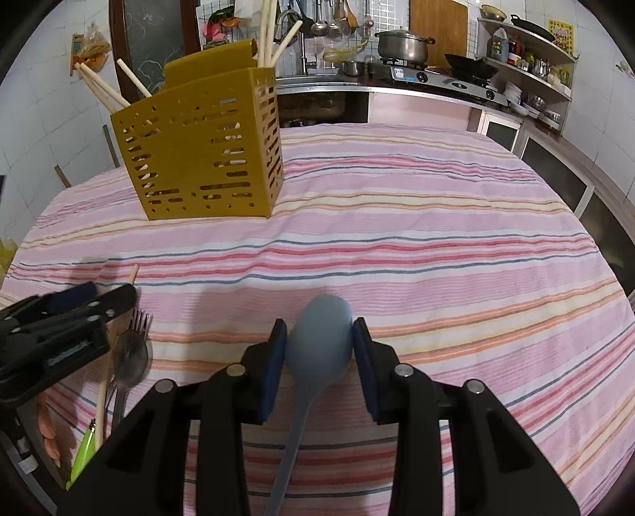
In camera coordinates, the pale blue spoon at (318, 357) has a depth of 10 cm.
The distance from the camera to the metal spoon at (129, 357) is 11 cm.
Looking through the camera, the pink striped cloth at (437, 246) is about 18 cm away.
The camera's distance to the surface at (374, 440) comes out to 10 cm.
